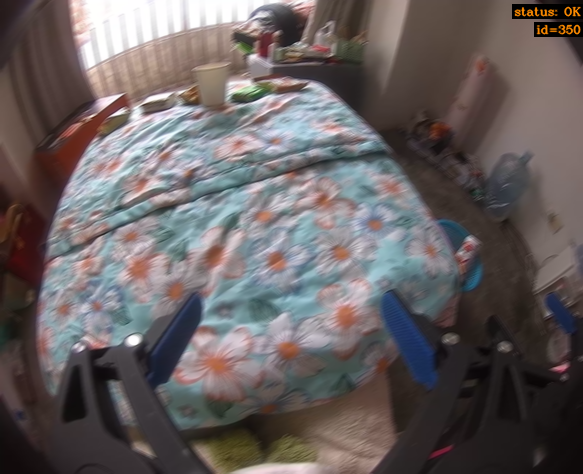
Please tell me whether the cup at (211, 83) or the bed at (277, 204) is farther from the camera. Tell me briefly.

The cup is further.

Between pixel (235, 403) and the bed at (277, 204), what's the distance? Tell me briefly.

Estimated: 216 mm.

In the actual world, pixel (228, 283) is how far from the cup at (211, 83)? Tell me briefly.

About 370 mm.

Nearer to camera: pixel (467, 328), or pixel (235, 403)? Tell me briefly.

It looks like pixel (235, 403) is nearer.

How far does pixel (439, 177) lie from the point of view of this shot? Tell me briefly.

I'd say 1118 mm.

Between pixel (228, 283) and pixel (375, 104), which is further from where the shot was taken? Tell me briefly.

Pixel (375, 104) is further.

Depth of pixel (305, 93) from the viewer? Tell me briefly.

I'd say 427 mm.

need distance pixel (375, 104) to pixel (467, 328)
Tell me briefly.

About 1340 mm apart.

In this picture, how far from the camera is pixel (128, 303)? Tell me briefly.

About 179 mm from the camera.

